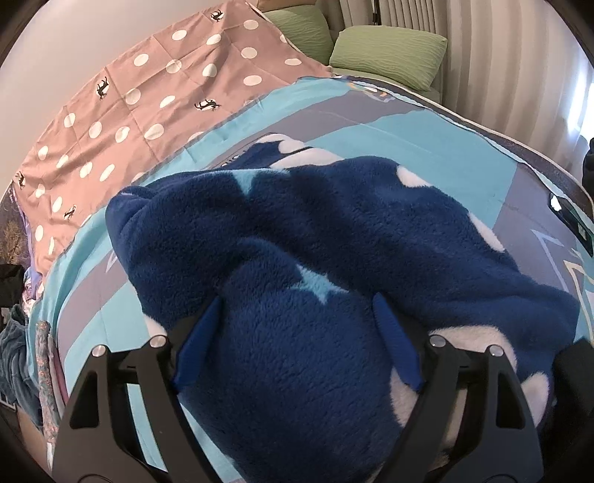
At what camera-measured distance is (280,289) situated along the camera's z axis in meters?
0.101

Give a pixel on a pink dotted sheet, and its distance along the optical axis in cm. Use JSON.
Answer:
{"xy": [149, 96], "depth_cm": 62.9}

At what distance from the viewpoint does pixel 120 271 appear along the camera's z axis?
24.5 cm

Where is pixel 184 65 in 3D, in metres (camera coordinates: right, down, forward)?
(-0.460, -0.686, 0.651)

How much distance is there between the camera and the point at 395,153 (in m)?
0.264

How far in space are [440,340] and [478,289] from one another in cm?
4.0

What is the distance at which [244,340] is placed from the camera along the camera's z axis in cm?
8.9

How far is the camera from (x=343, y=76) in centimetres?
59.5

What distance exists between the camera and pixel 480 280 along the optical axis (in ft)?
0.278

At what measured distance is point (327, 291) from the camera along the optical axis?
4.08 inches

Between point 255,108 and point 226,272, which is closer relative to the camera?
point 226,272

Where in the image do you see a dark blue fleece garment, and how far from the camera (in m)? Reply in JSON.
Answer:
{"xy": [334, 230], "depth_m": 0.116}

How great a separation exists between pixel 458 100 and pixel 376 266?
123.4 centimetres

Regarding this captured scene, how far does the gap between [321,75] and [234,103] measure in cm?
33.1

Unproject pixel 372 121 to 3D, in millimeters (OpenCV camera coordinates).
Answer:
(130, -199, 351)

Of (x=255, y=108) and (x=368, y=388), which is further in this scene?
(x=255, y=108)

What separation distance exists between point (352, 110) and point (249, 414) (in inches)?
18.53

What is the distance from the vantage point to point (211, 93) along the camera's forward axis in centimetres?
66.3

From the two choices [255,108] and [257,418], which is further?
[255,108]
